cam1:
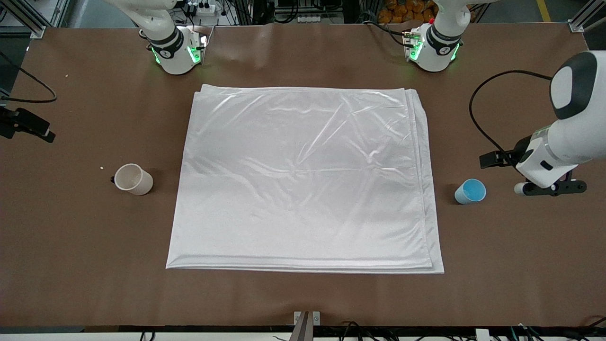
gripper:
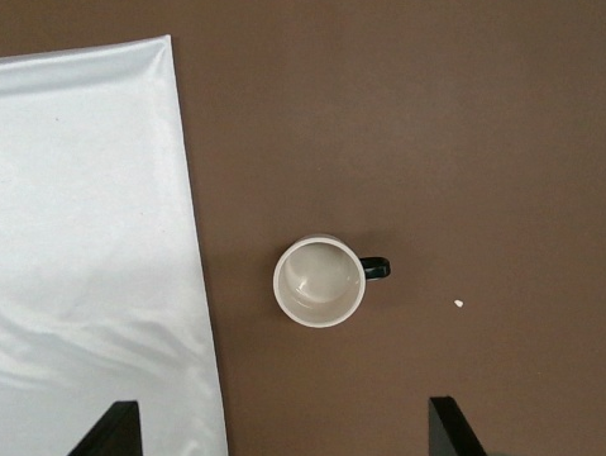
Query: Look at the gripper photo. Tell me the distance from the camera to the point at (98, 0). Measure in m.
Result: 0.577 meters or so.
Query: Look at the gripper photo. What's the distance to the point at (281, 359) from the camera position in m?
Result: About 0.604 meters.
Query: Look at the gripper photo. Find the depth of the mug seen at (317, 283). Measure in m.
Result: That's 0.591 meters.
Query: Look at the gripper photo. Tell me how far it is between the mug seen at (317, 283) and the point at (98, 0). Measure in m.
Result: approx 0.422 meters
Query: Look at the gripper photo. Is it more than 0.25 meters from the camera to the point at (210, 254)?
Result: yes
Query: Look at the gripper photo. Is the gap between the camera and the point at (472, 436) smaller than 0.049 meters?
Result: no
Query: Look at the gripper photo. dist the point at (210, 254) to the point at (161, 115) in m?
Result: It comes to 0.174 meters.
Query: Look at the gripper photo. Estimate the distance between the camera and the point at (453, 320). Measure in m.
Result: The camera is 0.590 meters from the point at (453, 320).
